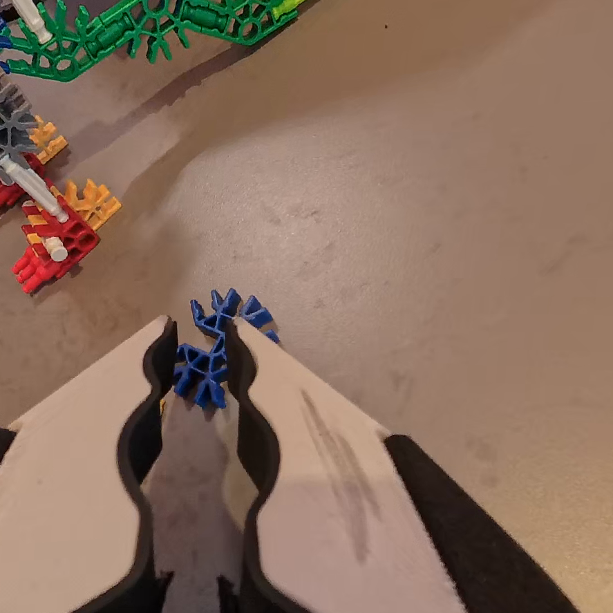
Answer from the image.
Q1. Quick one: depth of point (453,368)? [mm] Answer in JSON.
A1. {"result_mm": 153}

Q2. Looking at this photo, what's the depth of point (224,568)? [mm] Answer in JSON.
A2. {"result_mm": 142}

Q3. Checking: how far is point (601,165) from my camera right now? [mm] Answer in JSON.
A3. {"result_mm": 169}

Q4. Need the farther of point (374,272) and point (130,592) from the camera. Answer in JSON.
A4. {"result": "point (374,272)"}

Q5. Which has the larger depth value, point (109,103) or point (53,415)? Answer in JSON.
A5. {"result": "point (109,103)"}

